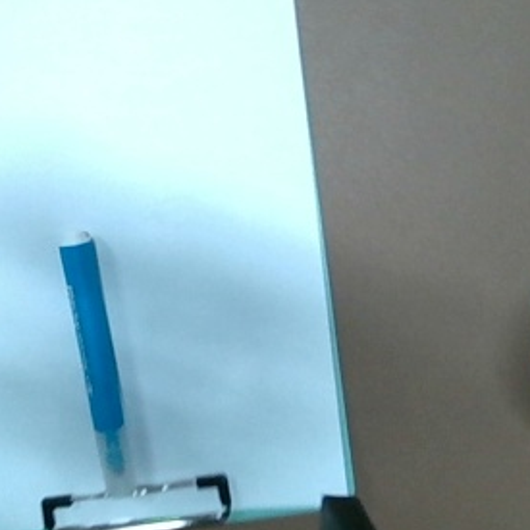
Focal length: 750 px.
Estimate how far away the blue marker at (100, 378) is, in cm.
38.1
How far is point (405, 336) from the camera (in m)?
0.365
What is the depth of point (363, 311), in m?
0.364
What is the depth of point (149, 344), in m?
0.367
